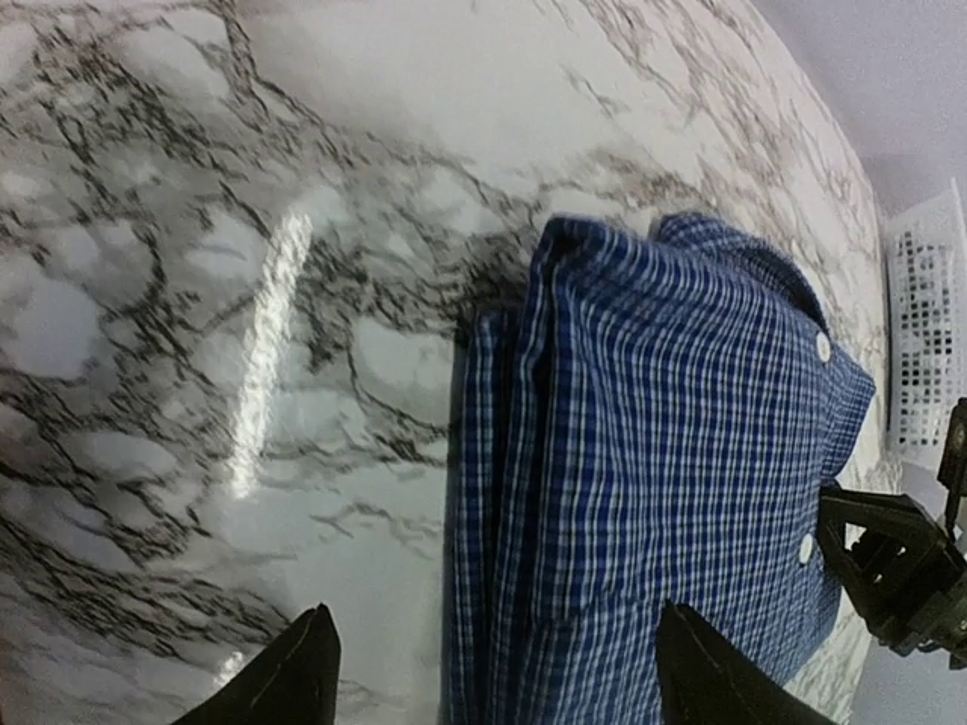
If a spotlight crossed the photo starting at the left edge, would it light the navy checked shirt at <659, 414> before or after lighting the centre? After.
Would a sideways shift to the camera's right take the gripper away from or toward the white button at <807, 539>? Toward.
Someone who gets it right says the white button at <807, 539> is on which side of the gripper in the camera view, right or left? Right.
